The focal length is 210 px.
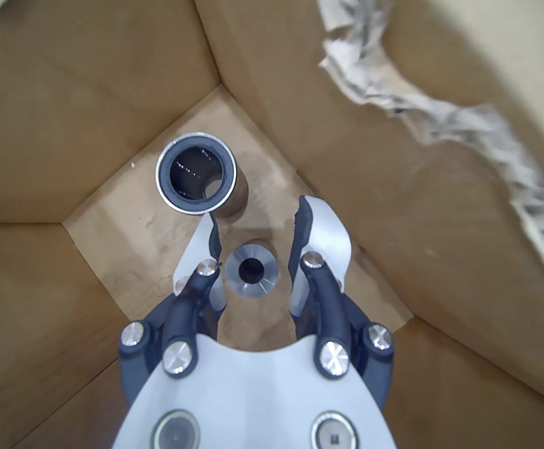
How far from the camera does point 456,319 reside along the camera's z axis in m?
0.120

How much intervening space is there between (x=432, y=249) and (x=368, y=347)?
56 mm

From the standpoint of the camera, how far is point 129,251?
193mm

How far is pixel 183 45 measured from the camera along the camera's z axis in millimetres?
131

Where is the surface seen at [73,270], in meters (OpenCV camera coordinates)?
(-0.181, 0.042, 0.175)

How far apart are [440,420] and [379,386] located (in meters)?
0.103

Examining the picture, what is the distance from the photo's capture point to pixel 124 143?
0.170 m

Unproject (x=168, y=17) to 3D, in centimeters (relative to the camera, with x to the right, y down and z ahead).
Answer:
(-6.3, -12.5, 10.9)

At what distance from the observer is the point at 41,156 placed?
0.407 ft

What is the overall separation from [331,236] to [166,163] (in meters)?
0.106

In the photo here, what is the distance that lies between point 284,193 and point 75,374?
20.3 cm

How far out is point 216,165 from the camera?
14.7 centimetres

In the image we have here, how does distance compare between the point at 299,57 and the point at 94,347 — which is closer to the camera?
the point at 299,57

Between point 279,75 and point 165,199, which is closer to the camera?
point 279,75

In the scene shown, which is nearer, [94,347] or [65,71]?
[65,71]

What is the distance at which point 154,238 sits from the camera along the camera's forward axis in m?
0.193

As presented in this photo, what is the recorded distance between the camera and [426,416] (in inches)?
4.63

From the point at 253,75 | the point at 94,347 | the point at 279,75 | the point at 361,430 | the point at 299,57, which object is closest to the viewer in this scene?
the point at 361,430

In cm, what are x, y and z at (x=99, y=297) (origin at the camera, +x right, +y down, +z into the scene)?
(-15.9, 6.8, 18.1)

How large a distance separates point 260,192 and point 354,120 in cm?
12.4

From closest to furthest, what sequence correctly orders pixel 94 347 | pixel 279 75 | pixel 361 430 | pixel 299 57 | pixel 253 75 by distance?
1. pixel 361 430
2. pixel 299 57
3. pixel 279 75
4. pixel 253 75
5. pixel 94 347

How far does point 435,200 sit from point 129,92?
0.190 metres

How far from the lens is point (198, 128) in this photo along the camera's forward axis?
191 mm
